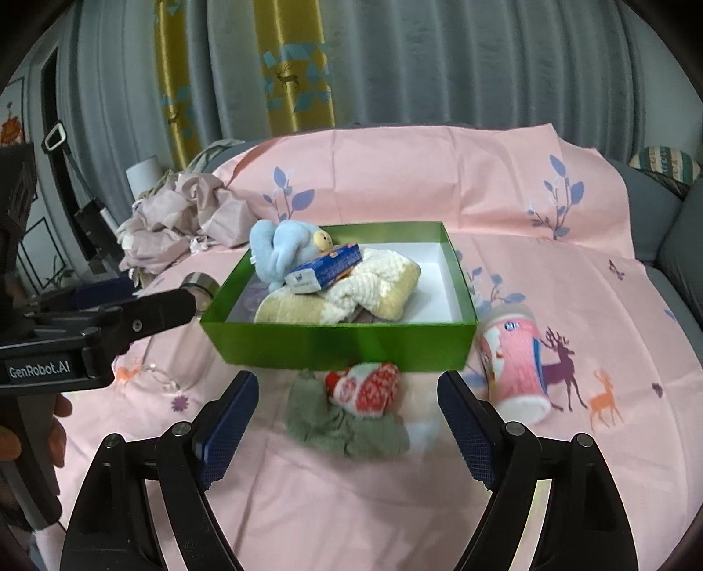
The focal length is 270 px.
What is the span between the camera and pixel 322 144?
491 mm

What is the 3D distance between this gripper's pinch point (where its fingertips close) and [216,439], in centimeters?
7.4

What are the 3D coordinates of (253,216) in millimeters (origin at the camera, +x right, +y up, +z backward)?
(-190, 168, -498)

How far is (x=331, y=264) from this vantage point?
0.867 ft

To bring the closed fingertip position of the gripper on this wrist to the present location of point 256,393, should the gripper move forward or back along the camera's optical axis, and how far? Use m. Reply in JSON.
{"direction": "back", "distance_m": 0.024}

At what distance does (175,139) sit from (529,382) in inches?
50.44

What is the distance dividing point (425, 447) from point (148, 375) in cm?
33.8

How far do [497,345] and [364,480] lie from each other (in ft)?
0.52

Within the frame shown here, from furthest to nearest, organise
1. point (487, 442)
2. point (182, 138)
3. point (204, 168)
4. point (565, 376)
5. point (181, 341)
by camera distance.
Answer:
1. point (182, 138)
2. point (204, 168)
3. point (181, 341)
4. point (565, 376)
5. point (487, 442)

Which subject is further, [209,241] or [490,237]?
[209,241]

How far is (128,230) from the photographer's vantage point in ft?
1.39

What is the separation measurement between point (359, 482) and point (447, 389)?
0.13 m

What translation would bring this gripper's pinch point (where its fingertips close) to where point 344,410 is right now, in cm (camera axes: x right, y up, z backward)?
(-0.5, -4.8, -6.8)

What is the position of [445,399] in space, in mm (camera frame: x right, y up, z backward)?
(40, -40, -102)

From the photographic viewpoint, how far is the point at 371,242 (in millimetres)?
381

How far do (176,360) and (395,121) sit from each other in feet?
3.04

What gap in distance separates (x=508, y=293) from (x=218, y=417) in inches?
14.04

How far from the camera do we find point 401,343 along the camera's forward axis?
22.6cm

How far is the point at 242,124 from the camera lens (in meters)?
0.78

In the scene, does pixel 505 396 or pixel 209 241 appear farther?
pixel 209 241

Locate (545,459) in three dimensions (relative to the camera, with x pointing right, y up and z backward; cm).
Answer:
(6.0, -4.8, -5.5)

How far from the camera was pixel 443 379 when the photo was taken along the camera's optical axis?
0.11 m

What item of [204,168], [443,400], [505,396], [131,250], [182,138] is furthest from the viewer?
[182,138]

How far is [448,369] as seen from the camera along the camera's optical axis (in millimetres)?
247

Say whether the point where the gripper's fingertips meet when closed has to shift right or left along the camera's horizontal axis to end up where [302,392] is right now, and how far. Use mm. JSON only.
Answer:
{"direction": "left", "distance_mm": 38}

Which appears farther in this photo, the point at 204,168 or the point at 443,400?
the point at 204,168

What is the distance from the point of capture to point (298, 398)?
0.680 feet
